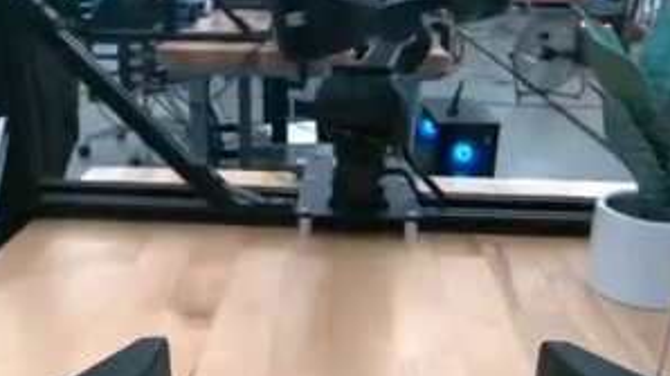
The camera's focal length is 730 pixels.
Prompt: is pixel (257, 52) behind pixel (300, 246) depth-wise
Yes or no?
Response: yes

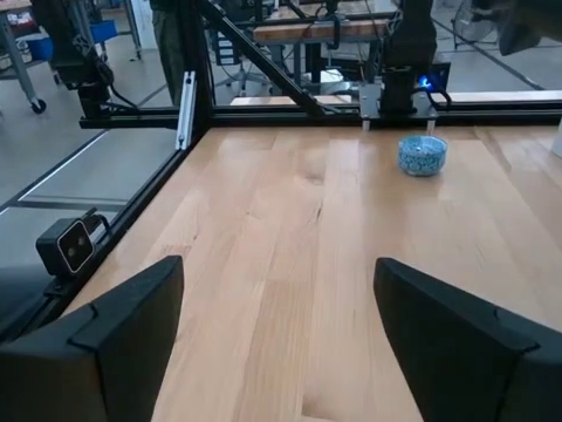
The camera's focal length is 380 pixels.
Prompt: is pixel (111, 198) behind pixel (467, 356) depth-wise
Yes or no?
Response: yes

